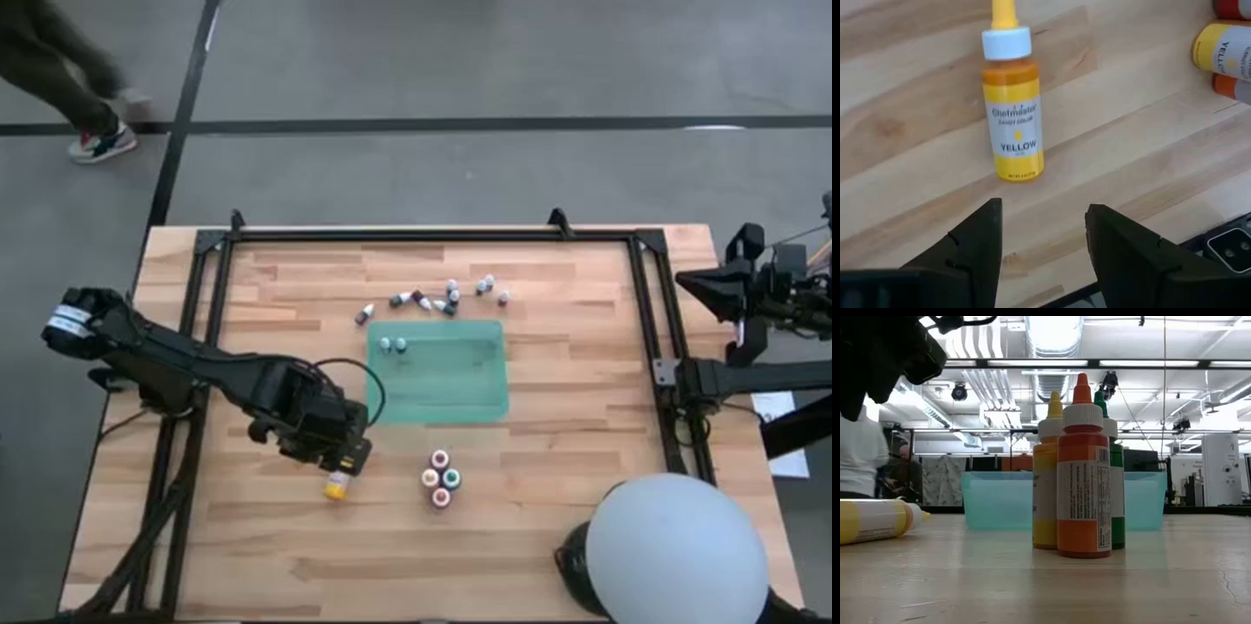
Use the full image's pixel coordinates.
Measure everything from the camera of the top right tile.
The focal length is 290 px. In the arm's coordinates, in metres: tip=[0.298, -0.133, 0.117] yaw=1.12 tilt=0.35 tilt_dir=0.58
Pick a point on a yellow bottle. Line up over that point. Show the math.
Yellow bottle: at (1012, 125)
Going straight down, the gripper lands at: (1000, 133)
Offset right in the picture: about 0.008 m
Offset up in the picture: about 0.005 m
Picture right, in the arm's axes = (cos(yaw), sin(yaw)) = (cos(1.12), sin(1.12)) = (0.436, 0.900)
Picture up, in the arm's axes = (-sin(yaw), cos(yaw)) = (-0.900, 0.436)
Move = offset right * picture right + offset up * picture up = 0.008 * (0.436, 0.900) + 0.005 * (-0.900, 0.436) = (-0.001, 0.009) m
Target = tip + move = (0.298, -0.133) + (-0.001, 0.009) = (0.297, -0.124) m
Length of the move = sqrt((-0.001)^2 + 0.009^2) = 0.009 m
Lined up before the move (within 0.02 m)? 0.009 < 0.02, so yes
